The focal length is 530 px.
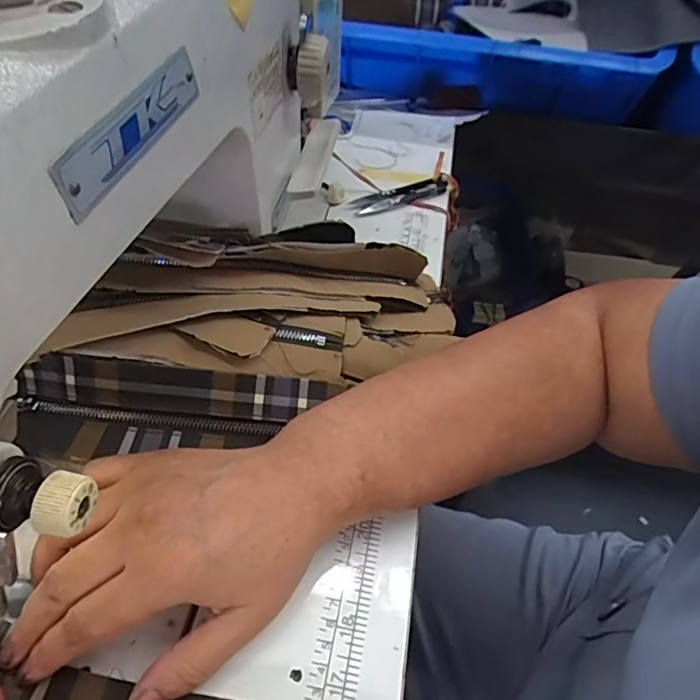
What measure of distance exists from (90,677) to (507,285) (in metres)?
0.91

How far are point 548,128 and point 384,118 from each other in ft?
0.69

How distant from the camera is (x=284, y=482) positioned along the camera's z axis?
26.5 cm

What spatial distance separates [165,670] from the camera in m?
0.24

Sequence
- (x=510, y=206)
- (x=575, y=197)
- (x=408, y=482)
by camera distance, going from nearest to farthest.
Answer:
(x=408, y=482), (x=575, y=197), (x=510, y=206)

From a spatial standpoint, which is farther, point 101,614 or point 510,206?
point 510,206

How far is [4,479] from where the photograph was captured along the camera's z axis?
0.17 metres

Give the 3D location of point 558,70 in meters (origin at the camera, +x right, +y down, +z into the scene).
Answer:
(0.228, -0.306, 0.584)

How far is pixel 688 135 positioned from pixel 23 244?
70.9cm

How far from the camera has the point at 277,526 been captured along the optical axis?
253 mm

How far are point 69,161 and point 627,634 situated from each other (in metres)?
0.38

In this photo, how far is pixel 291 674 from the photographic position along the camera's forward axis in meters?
0.25

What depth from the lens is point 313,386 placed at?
0.33 m

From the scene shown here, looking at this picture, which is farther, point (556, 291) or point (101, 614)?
point (556, 291)

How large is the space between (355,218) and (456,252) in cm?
56.8

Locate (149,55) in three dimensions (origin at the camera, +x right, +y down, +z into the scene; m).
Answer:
(-0.080, -0.118, 0.215)

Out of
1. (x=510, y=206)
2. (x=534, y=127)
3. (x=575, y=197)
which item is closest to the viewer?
(x=534, y=127)

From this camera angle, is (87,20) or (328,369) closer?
(87,20)

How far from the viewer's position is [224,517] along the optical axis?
247mm

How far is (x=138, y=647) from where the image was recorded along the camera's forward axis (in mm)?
258

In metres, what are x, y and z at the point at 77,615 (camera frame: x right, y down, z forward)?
(-0.117, 0.114, 0.230)

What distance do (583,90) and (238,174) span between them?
457mm

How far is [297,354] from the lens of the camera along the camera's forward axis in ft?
1.09
